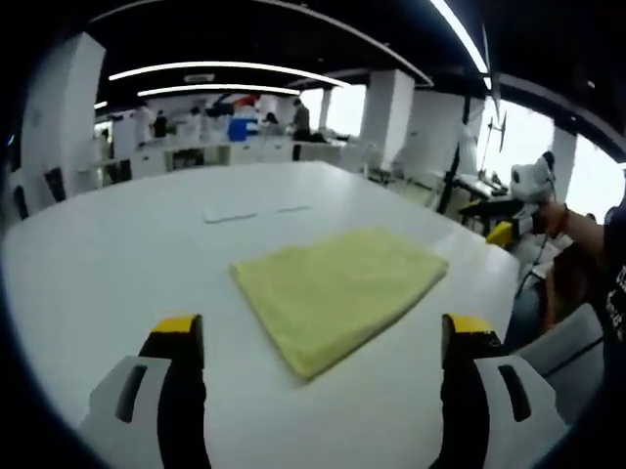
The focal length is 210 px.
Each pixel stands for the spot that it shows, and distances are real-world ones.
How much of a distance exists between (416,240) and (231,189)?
1.980 feet

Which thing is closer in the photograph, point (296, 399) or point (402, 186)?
point (296, 399)

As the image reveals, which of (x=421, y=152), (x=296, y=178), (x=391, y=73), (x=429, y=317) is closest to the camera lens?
(x=429, y=317)

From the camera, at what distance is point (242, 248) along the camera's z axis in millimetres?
387

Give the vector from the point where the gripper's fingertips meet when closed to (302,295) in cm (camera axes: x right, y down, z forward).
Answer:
(-2.4, 4.3, 16.9)

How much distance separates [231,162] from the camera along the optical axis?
6.917 feet

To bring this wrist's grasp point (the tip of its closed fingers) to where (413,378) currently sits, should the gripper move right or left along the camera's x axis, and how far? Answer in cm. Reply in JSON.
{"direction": "right", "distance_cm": 11.1}

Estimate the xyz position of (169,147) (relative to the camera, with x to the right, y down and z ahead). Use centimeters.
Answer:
(-166.5, -92.8, 170.8)

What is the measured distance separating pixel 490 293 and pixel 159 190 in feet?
3.502

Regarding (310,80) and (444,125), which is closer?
(444,125)

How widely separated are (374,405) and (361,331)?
4.05 inches

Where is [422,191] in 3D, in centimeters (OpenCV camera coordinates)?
(211.8, -82.4, 395.7)

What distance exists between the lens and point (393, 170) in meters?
3.666

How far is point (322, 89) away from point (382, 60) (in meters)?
2.681

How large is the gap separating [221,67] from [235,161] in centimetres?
381.9

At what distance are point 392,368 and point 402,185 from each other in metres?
4.476

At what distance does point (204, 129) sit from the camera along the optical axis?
187.2 cm

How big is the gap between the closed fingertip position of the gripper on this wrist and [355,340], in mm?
145

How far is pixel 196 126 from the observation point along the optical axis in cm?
176.6

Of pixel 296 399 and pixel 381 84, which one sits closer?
pixel 296 399

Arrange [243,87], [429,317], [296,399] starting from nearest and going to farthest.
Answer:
[296,399] < [429,317] < [243,87]

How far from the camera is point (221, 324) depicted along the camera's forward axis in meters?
0.230

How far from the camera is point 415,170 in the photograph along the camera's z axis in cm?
429.4

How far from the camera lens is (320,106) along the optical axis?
5.409 metres

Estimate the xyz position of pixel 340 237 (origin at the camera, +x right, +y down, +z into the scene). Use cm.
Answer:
(4.4, 1.5, 46.0)

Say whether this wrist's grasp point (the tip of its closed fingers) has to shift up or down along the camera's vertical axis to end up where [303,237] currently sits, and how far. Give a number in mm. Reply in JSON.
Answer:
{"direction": "up", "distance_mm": 36}

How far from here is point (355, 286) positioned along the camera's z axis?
1.064 feet
